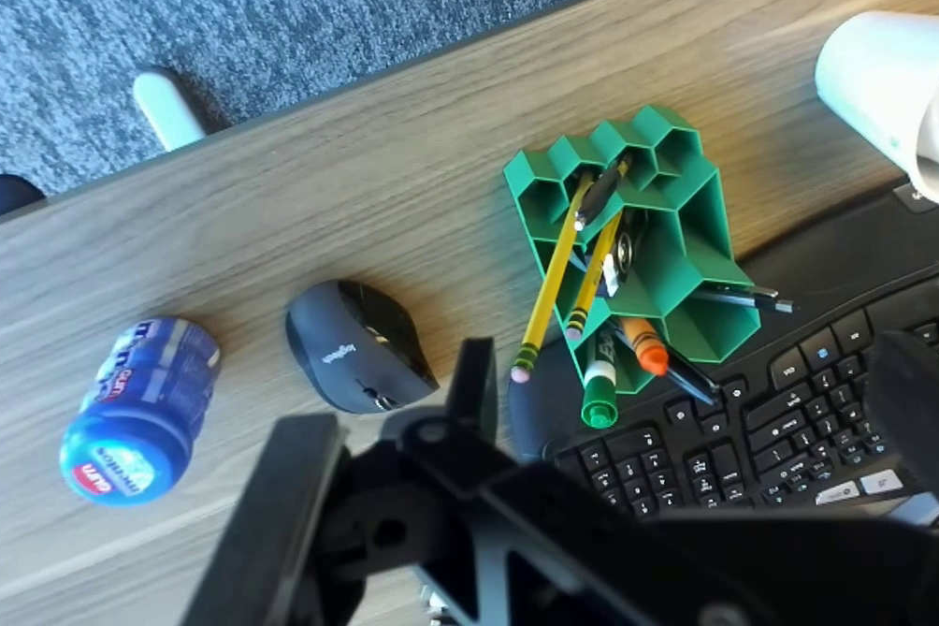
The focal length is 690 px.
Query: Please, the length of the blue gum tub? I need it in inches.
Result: 4.2 inches
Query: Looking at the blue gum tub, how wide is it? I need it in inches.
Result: 2.3 inches
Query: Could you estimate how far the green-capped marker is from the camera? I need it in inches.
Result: 13.8 inches
